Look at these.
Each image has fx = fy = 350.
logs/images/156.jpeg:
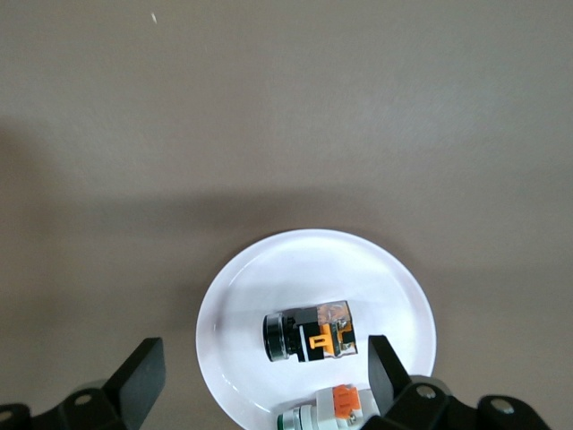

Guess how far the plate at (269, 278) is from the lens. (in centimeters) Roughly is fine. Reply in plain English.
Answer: The plate at (269, 278) lies at roughly 27 cm from the camera.
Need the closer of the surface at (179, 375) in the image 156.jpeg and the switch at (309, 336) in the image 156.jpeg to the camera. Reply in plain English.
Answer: Of the surface at (179, 375) in the image 156.jpeg and the switch at (309, 336) in the image 156.jpeg, nearest the camera position is the switch at (309, 336) in the image 156.jpeg.
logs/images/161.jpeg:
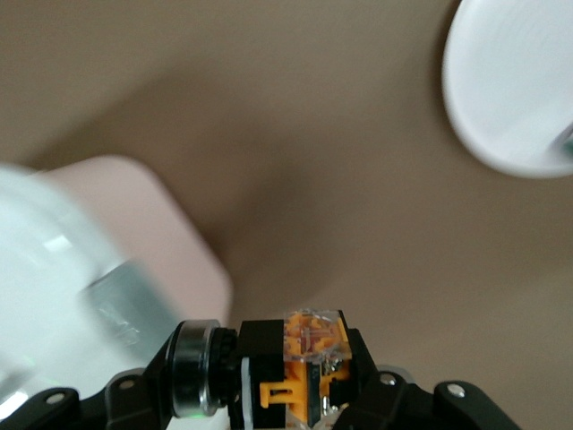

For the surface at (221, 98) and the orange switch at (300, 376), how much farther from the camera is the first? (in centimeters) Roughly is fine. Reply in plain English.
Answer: The camera's distance to the surface at (221, 98) is greater than its distance to the orange switch at (300, 376) by 17 cm.
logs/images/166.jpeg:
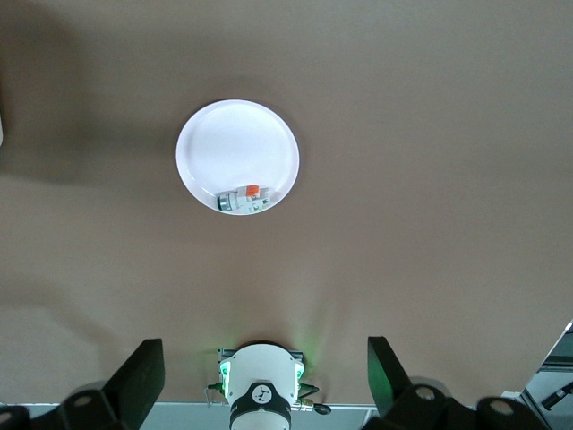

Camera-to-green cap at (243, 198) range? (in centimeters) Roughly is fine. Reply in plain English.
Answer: The camera is separated from the green cap at (243, 198) by 54 cm.
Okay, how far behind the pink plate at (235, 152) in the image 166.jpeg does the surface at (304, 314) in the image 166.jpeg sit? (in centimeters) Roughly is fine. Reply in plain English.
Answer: Compared with the pink plate at (235, 152) in the image 166.jpeg, the surface at (304, 314) in the image 166.jpeg is farther from the lens by 18 cm.
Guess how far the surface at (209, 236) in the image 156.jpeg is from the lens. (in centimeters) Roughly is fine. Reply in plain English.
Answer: The camera is separated from the surface at (209, 236) in the image 156.jpeg by 28 cm.
